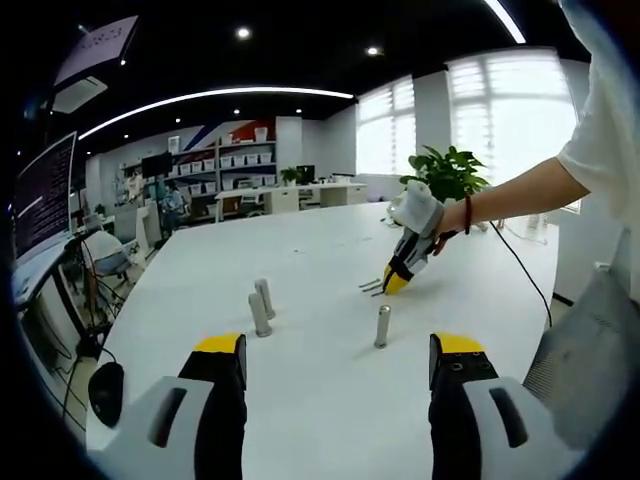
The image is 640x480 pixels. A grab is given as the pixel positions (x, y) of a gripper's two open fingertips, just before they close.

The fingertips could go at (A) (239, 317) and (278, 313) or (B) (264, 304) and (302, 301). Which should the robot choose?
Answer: A

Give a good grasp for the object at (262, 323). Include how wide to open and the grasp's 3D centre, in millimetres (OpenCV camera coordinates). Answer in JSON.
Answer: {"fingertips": [[248, 306], [272, 320]], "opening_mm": 55, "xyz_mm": [-105, 97, 273]}

